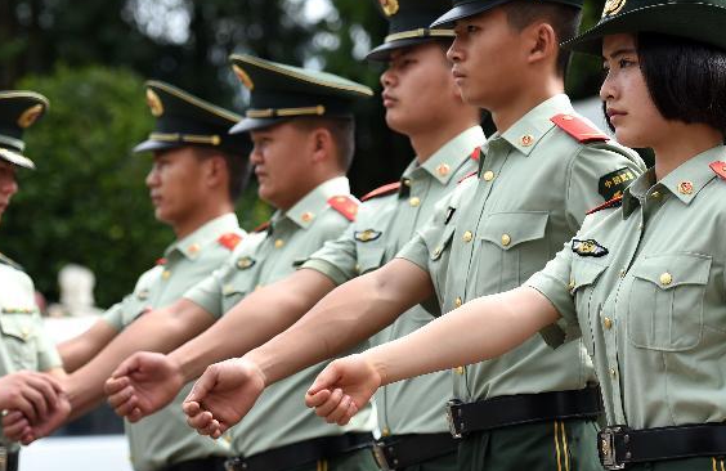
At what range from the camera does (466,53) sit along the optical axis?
4053mm

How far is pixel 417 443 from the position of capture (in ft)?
14.5

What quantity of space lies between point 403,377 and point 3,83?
20.5 metres

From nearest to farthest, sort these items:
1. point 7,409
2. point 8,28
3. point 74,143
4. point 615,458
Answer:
point 615,458 → point 7,409 → point 74,143 → point 8,28

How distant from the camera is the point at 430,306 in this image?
4217 mm

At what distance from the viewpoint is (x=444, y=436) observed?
438cm

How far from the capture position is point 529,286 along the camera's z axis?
3515mm

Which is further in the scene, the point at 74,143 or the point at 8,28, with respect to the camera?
the point at 8,28

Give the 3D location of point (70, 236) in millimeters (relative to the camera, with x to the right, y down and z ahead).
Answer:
(-2702, 6, 15263)

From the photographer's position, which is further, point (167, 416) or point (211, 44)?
point (211, 44)

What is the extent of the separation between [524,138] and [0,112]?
2.22 metres

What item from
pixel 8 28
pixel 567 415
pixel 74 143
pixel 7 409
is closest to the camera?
pixel 567 415

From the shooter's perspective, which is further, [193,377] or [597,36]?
[193,377]

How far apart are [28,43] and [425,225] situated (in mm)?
20040

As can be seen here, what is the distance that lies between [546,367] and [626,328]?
0.62 m

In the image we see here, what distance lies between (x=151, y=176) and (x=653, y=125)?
3339 mm

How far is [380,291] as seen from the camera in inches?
157

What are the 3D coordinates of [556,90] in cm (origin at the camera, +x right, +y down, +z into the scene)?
(48, -36, 412)

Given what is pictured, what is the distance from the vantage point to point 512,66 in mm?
4041

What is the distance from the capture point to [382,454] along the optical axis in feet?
14.8

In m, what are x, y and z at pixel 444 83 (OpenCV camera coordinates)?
(0.24, -0.45, 4.83)

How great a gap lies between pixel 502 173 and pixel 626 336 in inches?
34.3

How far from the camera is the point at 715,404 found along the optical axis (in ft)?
10.3
